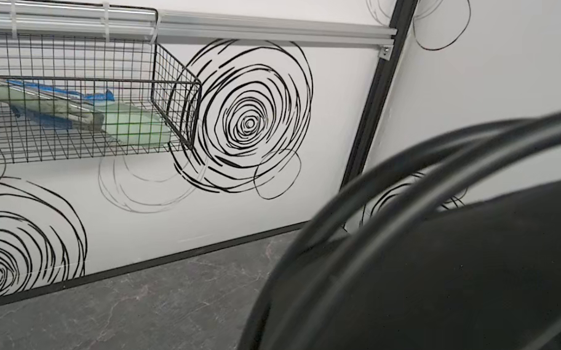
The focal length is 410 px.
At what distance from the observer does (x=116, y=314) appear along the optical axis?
64.3 cm

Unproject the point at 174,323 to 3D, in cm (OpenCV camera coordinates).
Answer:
(-17.5, 22.5, 65.5)

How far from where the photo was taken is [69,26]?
500 mm

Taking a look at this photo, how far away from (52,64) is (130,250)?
366 mm

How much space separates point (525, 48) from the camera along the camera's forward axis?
713 millimetres

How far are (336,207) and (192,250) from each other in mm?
775

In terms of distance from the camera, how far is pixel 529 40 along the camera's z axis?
0.708 m

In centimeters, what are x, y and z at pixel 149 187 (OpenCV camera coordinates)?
(-24.2, 2.2, 73.1)

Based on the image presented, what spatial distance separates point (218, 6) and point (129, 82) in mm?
183

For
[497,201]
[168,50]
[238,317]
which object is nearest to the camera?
[497,201]

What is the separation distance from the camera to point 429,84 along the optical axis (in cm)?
85.6

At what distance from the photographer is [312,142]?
3.008 feet

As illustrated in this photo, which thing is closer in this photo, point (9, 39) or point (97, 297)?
point (9, 39)

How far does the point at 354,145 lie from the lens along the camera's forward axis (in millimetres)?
996

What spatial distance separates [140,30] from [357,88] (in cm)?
50.9

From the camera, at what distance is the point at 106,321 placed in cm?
62.7

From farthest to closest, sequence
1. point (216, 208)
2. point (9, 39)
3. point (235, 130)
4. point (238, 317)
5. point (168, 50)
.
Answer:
1. point (216, 208)
2. point (235, 130)
3. point (238, 317)
4. point (168, 50)
5. point (9, 39)

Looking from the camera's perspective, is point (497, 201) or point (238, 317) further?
point (238, 317)

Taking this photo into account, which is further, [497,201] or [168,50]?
[168,50]

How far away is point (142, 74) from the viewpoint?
1.936 ft

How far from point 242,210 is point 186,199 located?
0.139m

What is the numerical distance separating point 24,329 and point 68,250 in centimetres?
14.2

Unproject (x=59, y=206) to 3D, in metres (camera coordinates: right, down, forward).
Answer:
(-0.368, 0.049, 0.649)
